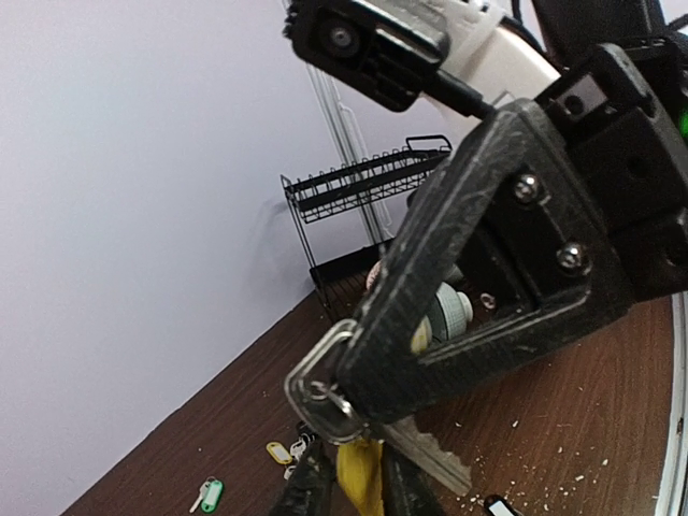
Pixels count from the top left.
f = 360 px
the silver key at (421, 448) separation from fingertips - 2.5 cm.
gripper advance to level with the black dish rack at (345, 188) - 44.1 cm.
gripper lateral delta to the black dish rack - Left: 2.1 cm.
